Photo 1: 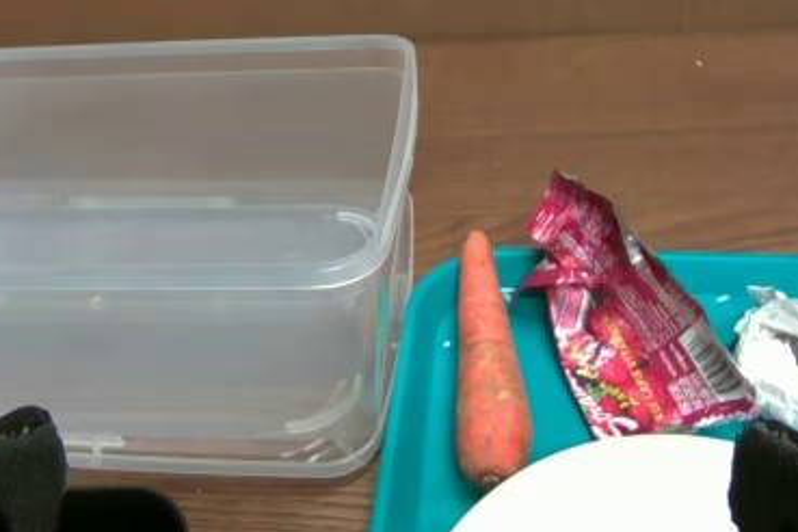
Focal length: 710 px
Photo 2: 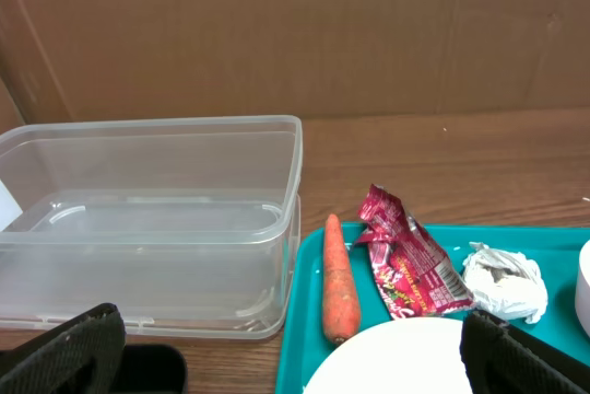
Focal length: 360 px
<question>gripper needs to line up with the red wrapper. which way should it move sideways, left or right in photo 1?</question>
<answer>right</answer>
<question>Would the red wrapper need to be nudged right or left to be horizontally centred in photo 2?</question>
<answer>left</answer>
